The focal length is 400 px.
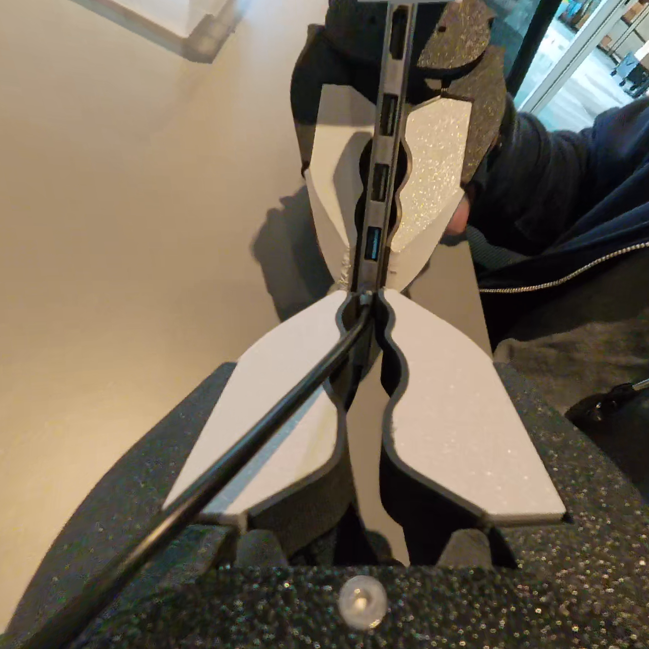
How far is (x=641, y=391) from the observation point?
8.07 inches

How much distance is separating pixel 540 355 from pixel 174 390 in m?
0.234

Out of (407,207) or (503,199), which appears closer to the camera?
(407,207)

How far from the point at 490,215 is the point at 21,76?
312 mm

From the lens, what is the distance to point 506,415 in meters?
0.076

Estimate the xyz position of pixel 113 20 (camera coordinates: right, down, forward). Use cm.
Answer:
(-14.0, -20.7, 29.4)

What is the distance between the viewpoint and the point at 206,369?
0.594 feet

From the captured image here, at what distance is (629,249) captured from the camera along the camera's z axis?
232 millimetres

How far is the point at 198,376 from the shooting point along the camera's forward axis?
0.582 feet

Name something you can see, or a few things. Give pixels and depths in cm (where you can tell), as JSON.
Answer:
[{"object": "black cable", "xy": [252, 438]}, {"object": "beige table", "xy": [45, 216], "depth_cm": 19.3}, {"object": "thin grey USB hub", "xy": [378, 185], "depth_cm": 13.6}]

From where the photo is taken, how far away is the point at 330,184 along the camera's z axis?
6.38 inches

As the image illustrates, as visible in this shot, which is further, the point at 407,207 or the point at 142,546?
the point at 407,207

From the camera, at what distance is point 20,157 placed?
205 millimetres

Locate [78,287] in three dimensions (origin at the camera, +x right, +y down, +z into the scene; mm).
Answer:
(-101, -15, 180)

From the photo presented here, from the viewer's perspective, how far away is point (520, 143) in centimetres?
29.0

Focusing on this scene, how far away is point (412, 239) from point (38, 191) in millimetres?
171

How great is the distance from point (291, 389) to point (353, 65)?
15.5 centimetres
